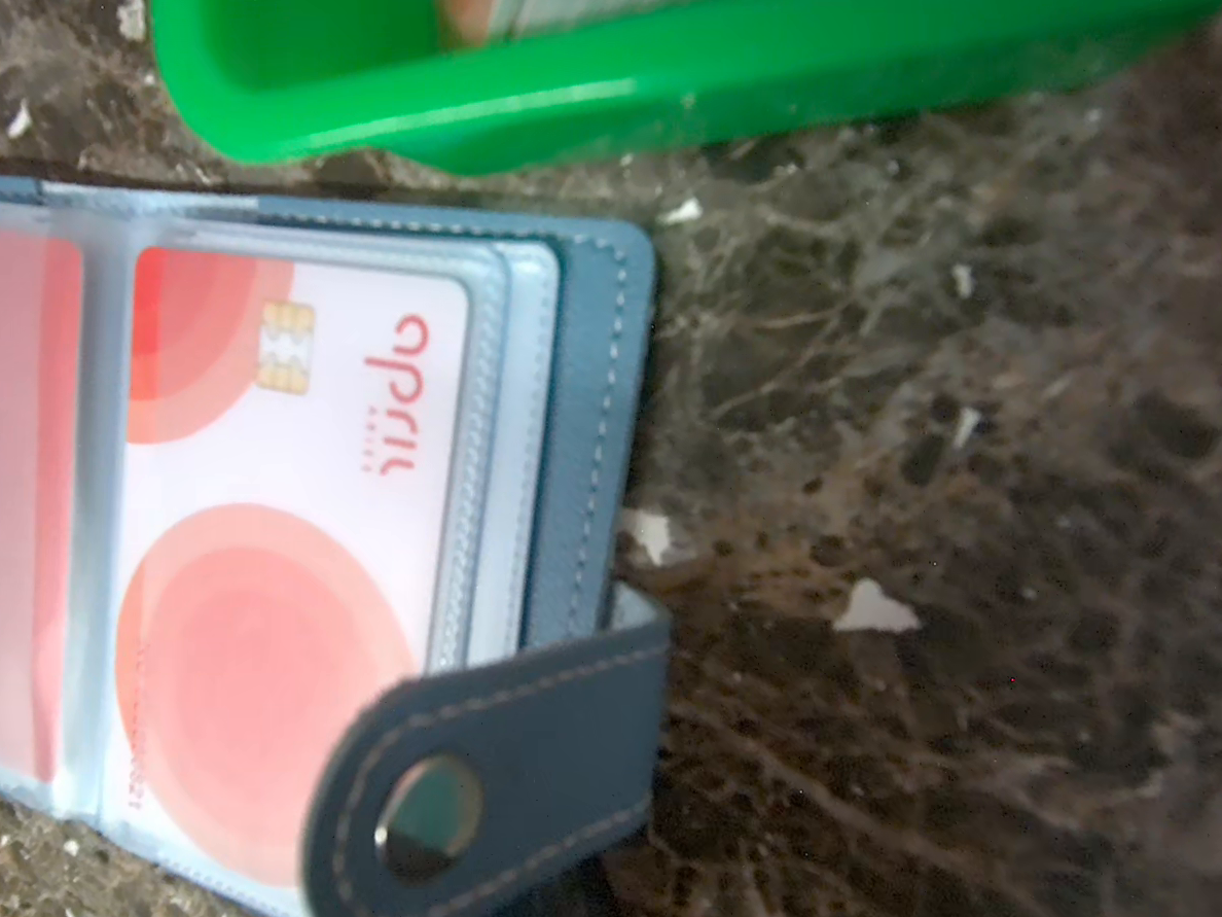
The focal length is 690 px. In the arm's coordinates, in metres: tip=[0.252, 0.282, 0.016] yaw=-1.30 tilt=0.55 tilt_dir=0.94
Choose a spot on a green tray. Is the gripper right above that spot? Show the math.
Green tray: at (979, 6)
Going straight down, the gripper lands at: (531, 858)
Gap right in the picture ≈ 0.043 m
Gap up in the picture ≈ 0.079 m
Picture right, in the arm's axes = (cos(yaw), sin(yaw)) = (cos(-1.30), sin(-1.30)) = (0.267, -0.964)
Picture up, in the arm's axes = (-sin(yaw), cos(yaw)) = (0.964, 0.267)
Move = gap right * picture right + gap up * picture up = 0.043 * (0.267, -0.964) + 0.079 * (0.964, 0.267) = (0.088, -0.020) m
Target = tip + move = (0.252, 0.282) + (0.088, -0.020) = (0.340, 0.262) m
Length of the move = sqrt(0.088^2 + (-0.020)^2) = 0.090 m
Lined up (within 0.02 m)? 0.090 >= 0.02, so no
